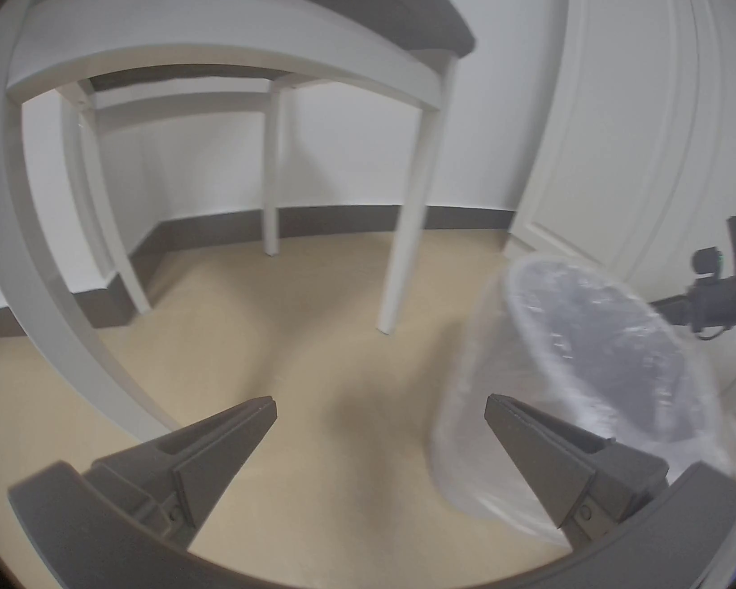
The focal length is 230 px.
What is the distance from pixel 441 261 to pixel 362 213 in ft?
0.931

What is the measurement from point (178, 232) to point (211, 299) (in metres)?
0.278

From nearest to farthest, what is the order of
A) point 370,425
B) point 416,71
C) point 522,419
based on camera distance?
point 522,419 → point 416,71 → point 370,425

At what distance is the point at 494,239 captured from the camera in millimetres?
857

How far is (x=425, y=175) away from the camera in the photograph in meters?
0.248

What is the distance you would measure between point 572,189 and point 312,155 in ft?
2.345

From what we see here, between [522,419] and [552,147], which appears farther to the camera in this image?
[552,147]

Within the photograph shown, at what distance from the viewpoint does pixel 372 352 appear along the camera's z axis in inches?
15.05

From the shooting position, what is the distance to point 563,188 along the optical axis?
47.9 centimetres

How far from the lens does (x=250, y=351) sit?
0.350 meters

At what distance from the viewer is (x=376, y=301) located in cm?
48.6

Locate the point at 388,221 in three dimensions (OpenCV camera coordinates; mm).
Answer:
(68, -243, 751)

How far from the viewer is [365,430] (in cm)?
28.0

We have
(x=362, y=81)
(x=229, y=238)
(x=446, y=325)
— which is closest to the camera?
(x=362, y=81)

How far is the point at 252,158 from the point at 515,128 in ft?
3.024

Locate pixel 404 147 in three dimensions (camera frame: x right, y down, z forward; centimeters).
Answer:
(10.7, -43.6, 60.7)

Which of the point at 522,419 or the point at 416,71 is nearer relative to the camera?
the point at 522,419

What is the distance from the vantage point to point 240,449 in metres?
0.068

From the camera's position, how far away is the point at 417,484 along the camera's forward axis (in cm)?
22.9

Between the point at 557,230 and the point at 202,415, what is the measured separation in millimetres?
885

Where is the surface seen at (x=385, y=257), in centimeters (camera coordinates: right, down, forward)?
(4.6, -10.1, 63.1)

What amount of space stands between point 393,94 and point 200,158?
0.542 meters

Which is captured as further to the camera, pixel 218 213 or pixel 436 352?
pixel 218 213
